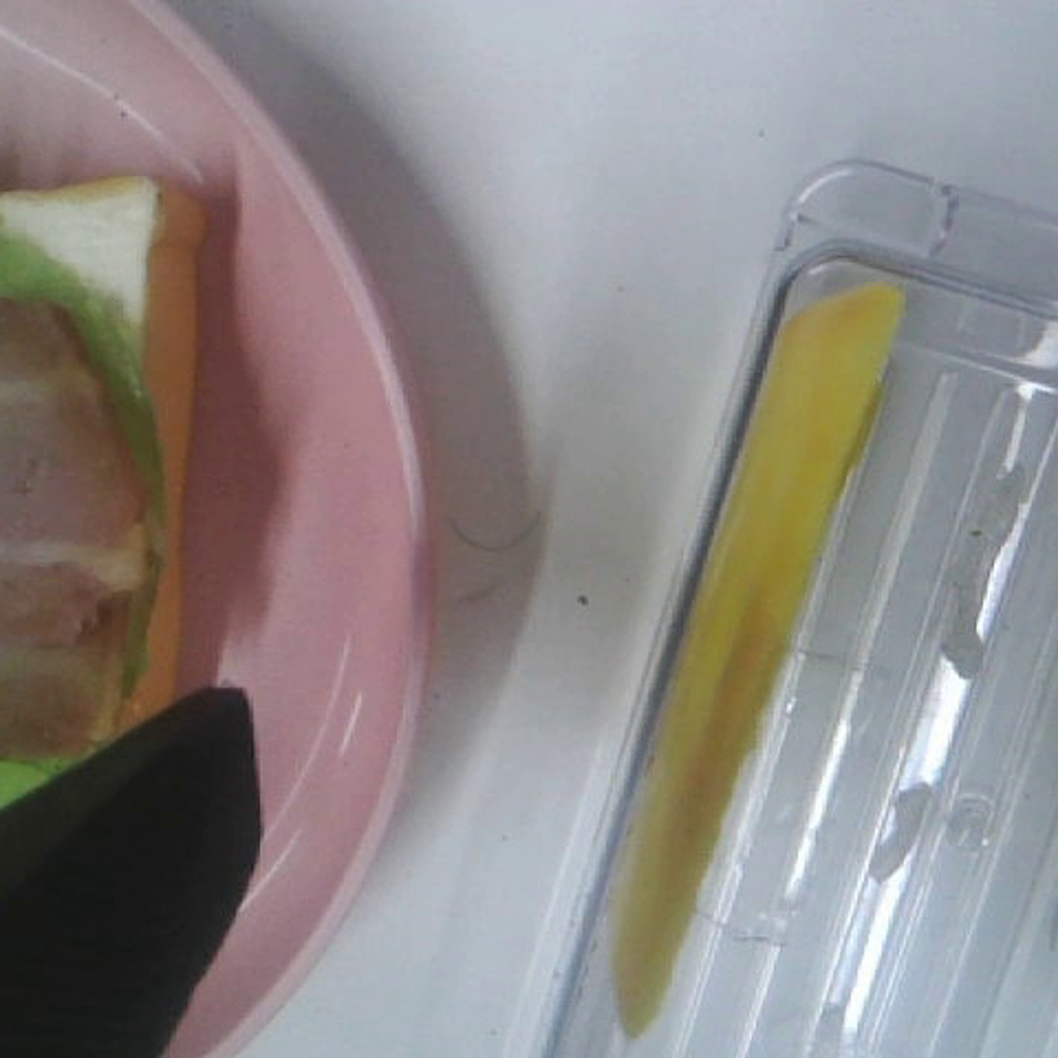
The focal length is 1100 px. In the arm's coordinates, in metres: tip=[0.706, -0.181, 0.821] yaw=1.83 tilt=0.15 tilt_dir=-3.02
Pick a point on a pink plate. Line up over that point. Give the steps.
Pink plate: pixel (309, 585)
Going straight down, the gripper lands at: (681, 774)
Offset right in the image ≈ -0.060 m
Offset up in the image ≈ -0.002 m
Image right, in the arm's axes = (cos(yaw), sin(yaw)) = (cos(1.83), sin(1.83)) = (-0.256, 0.967)
Image up, in the arm's axes = (-sin(yaw), cos(yaw)) = (-0.967, -0.256)
Move = offset right × image right + offset up × image up = -0.060 × (-0.256, 0.967) + (-0.002) × (-0.967, -0.256) = (0.017, -0.058) m
New position = tip + move = (0.706, -0.181) + (0.017, -0.058) = (0.723, -0.239) m
Length of the move = √(0.017² + (-0.058)²) = 0.060 m
Lined up before the move (within 0.02 m)? 0.060 ≥ 0.02, so no
